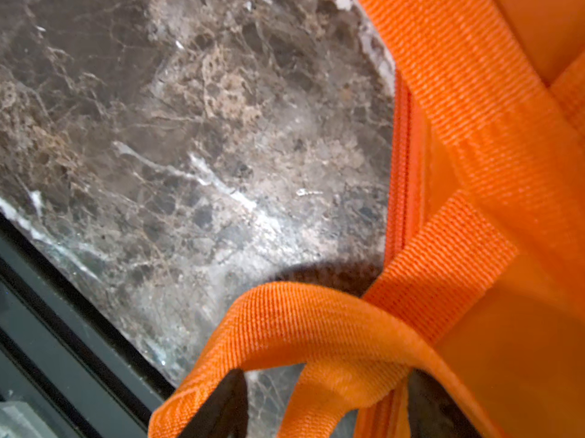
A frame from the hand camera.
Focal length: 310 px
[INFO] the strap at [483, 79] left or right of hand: Right.
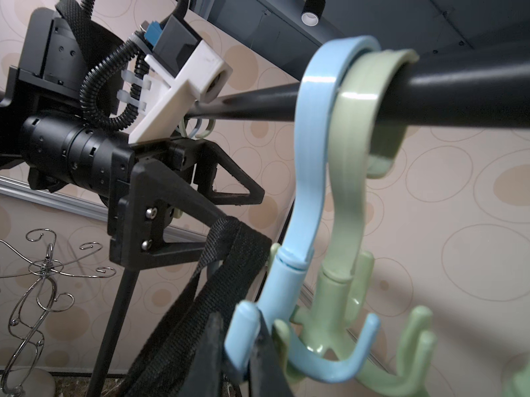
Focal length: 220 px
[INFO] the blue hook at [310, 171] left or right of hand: Right.
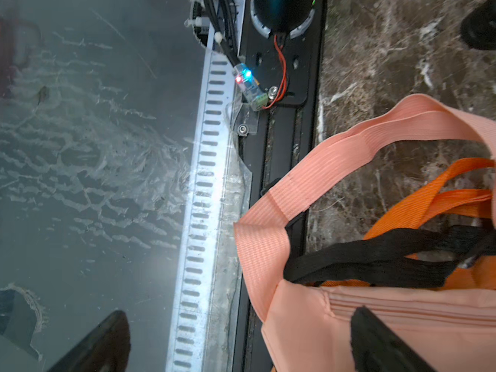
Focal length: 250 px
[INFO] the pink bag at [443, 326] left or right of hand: Right.
